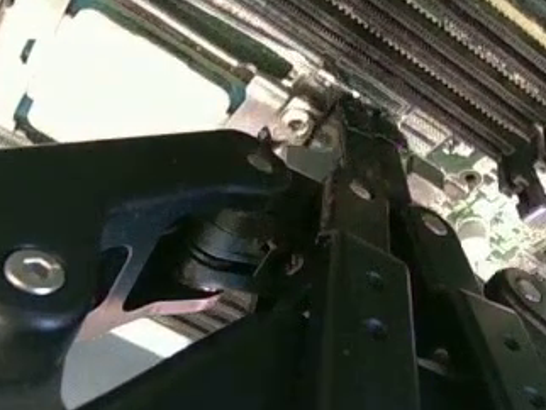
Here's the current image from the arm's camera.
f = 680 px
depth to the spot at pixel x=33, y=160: 8.7 cm
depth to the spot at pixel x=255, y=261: 11.1 cm
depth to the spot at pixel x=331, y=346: 7.6 cm
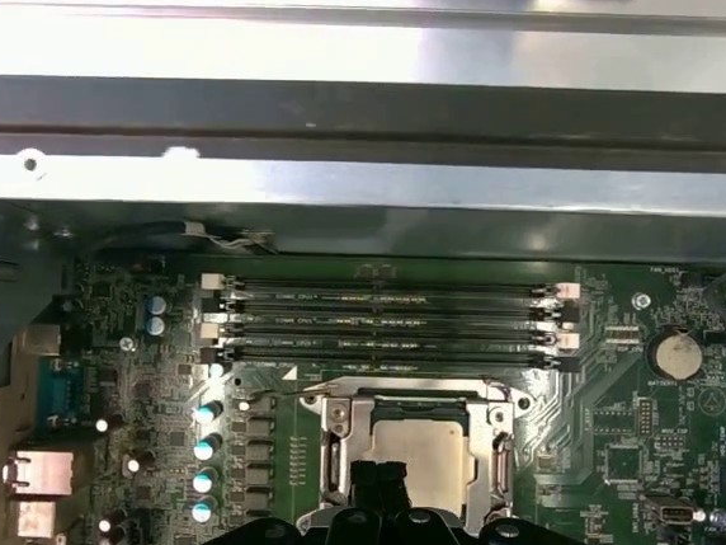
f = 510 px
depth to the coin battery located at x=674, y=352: 22.1 cm
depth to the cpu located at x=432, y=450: 21.2 cm
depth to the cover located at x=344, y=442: 21.2 cm
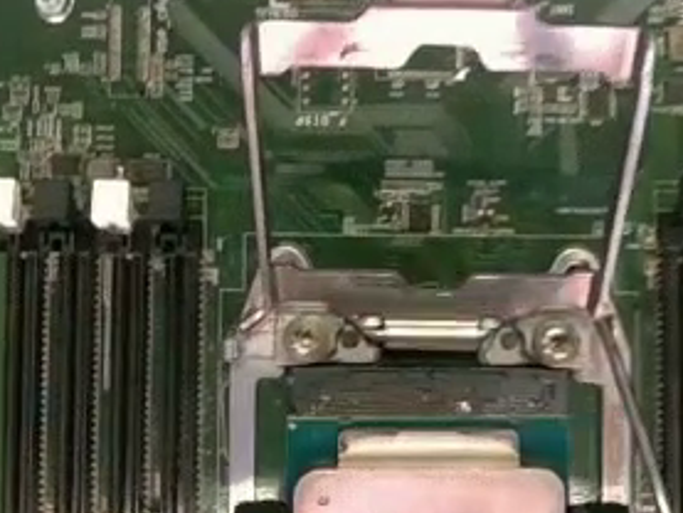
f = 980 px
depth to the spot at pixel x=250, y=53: 18.5 cm
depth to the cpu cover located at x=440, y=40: 18.5 cm
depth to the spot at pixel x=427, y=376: 17.0 cm
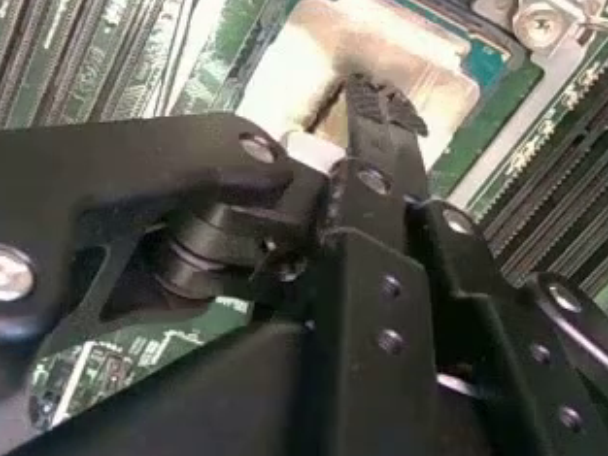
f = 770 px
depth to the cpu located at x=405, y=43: 15.0 cm
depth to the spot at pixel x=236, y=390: 7.5 cm
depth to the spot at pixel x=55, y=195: 8.2 cm
